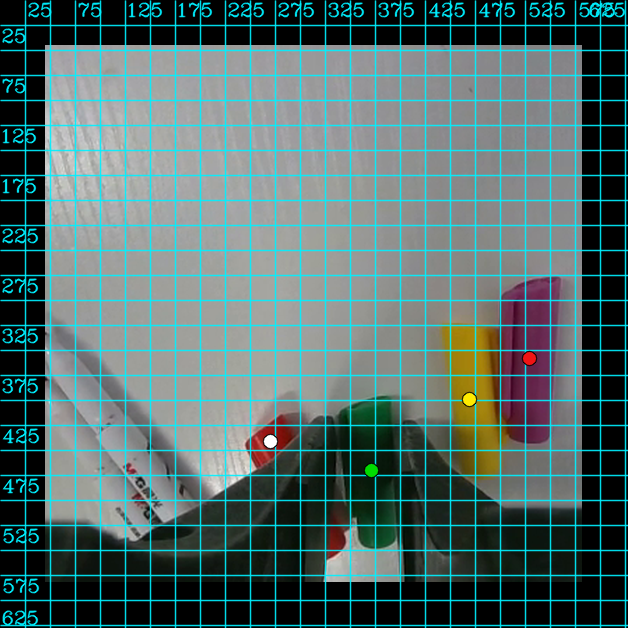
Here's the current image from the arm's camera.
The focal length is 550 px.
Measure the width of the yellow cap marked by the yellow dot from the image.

1.2 centimeters.

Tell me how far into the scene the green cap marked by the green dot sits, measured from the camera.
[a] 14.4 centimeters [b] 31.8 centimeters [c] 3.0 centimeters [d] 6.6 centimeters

a

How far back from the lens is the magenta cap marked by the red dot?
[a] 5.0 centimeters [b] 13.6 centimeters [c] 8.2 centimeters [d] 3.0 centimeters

b

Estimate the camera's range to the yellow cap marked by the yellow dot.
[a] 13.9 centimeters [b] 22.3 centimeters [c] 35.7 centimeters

a

